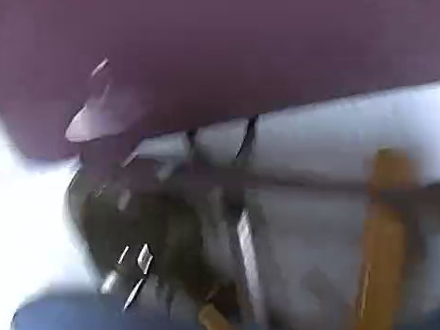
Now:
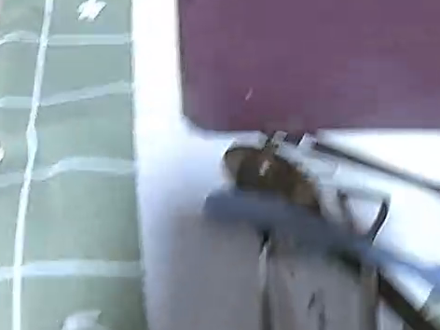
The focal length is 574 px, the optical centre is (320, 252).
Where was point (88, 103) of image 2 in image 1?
out of view
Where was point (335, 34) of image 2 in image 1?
out of view
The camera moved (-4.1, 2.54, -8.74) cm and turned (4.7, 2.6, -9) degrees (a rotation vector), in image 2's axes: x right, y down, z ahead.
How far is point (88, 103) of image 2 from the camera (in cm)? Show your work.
In image 1: out of view, so can't triangulate
Depth by eye ≈ 24.8 cm
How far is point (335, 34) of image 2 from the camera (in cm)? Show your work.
In image 1: out of view, so can't triangulate
Depth by eye ≈ 21.7 cm
